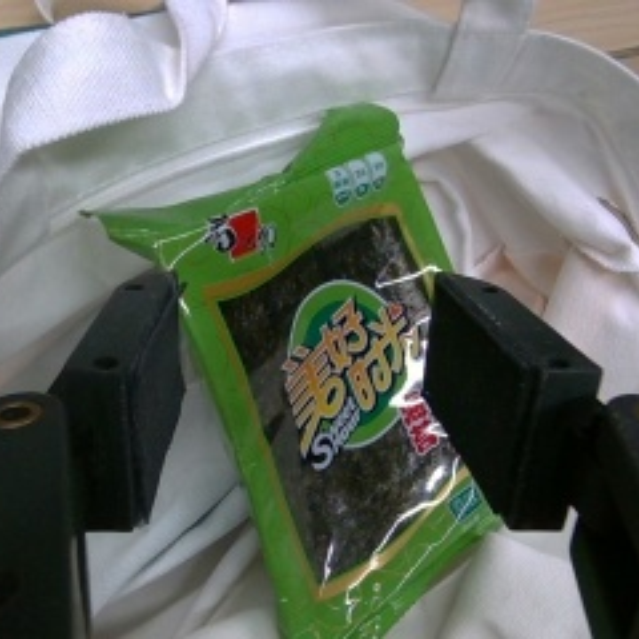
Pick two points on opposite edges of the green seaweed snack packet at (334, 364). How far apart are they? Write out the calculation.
Physical size ≈ 13.1 cm
Edge pixels: (255, 185), (430, 582)
Size in pixels = √((430 − 255)² + (582 − 185)²) = 434 px
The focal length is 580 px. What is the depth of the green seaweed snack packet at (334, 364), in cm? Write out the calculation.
Distance from the camera = focal length × physical size / size in pixels = 580 × 13.1 / 434 = 17.5 cm
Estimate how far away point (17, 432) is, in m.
0.069
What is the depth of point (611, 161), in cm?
21.8
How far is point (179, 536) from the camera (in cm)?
17.2
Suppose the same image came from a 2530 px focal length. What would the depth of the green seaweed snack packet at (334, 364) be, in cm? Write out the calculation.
Distance from the camera = focal length × physical size / size in pixels = 2530 × 13.1 / 434 = 76.4 cm
